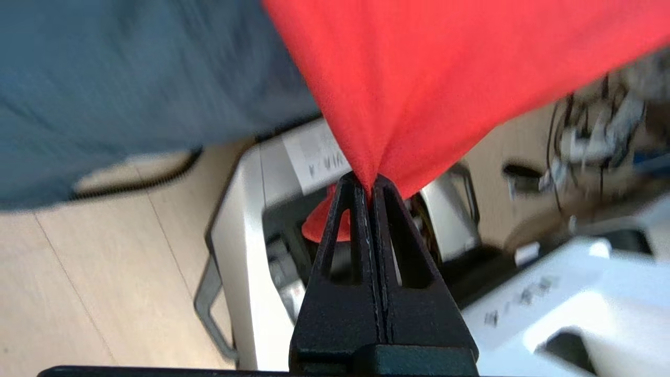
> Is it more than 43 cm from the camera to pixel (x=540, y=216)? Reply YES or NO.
YES
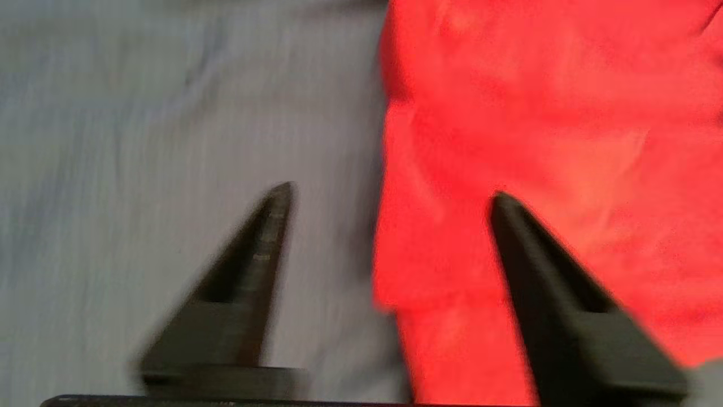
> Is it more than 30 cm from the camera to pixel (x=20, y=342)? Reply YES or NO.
NO
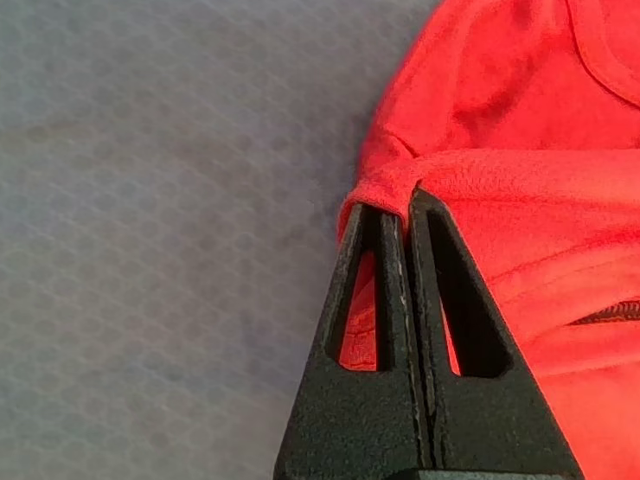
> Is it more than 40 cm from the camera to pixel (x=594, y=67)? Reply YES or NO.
NO
